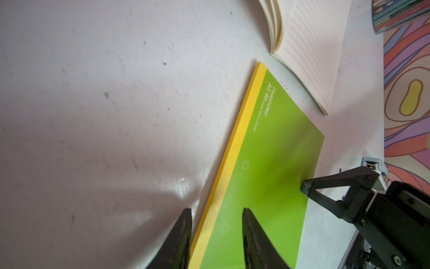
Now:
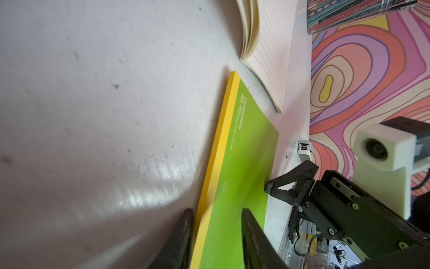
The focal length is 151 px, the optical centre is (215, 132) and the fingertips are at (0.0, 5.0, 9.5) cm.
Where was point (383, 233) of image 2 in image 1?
out of view
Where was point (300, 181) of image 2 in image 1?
[351, 190]
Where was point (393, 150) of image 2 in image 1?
out of view
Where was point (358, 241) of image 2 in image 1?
out of view
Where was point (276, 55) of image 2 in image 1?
[315, 47]
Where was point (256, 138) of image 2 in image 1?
[288, 132]
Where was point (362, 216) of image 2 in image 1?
out of view
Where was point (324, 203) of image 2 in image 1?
[389, 223]
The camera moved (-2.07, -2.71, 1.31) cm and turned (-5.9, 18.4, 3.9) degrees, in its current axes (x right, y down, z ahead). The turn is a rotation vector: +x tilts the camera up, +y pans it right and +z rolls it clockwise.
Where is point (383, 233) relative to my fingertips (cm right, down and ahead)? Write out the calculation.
In image 1: out of view, so can't triangulate
Estimated depth ~ 14.4 cm
Right of the camera ~ 16.1 cm
Down from the camera ~ 9.0 cm
Offset = (right, down, depth) - fingertips = (16.1, 9.0, 14.4) - (0.0, 5.0, 9.5) = (16.1, 4.0, 4.9) cm
Between the fingers? no
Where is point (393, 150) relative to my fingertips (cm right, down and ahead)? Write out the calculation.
In image 1: out of view, so can't triangulate
Estimated depth ~ 12.5 cm
Right of the camera = (x - centre x) * depth / focal length = (393 - 215) * 12.5 / 151 = 14.7 cm
Down from the camera = (y - centre y) * depth / focal length = (150 - 132) * 12.5 / 151 = 1.5 cm
Offset = (right, down, depth) - fingertips = (14.7, 1.5, 12.5) - (0.0, 5.0, 9.5) = (14.7, -3.5, 3.0) cm
Between the fingers? no
